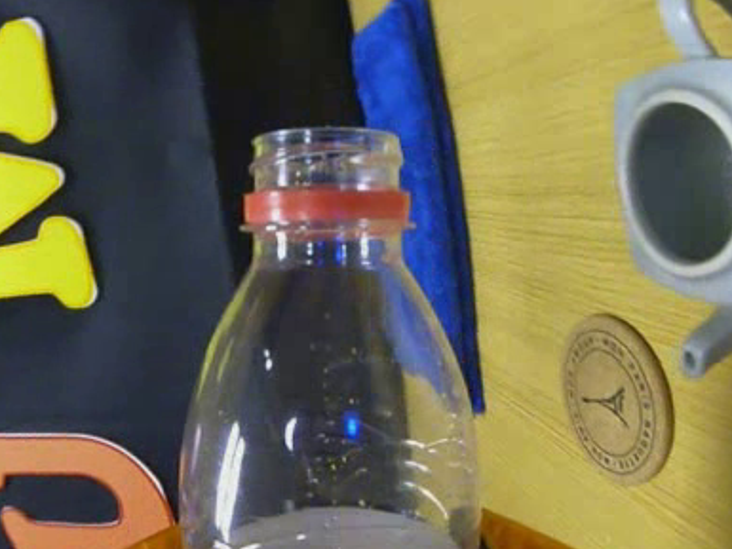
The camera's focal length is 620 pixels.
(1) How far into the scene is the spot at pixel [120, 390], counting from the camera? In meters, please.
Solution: 0.638 metres.
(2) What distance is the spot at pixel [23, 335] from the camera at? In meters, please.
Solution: 0.609 metres.
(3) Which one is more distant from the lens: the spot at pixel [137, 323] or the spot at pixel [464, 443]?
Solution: The spot at pixel [137, 323].
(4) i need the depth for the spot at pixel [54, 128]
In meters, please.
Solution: 0.552 metres.
